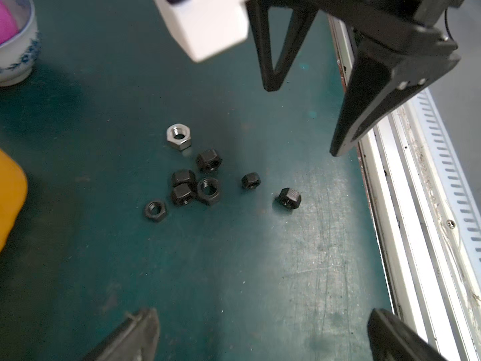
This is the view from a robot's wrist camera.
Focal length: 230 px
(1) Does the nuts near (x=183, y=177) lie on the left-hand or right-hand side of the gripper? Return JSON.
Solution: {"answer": "left"}
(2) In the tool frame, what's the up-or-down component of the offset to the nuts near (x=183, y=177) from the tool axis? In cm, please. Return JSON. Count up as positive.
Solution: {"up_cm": 0.5}
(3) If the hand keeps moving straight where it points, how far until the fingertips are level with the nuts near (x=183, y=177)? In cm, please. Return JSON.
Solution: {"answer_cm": 13.5}
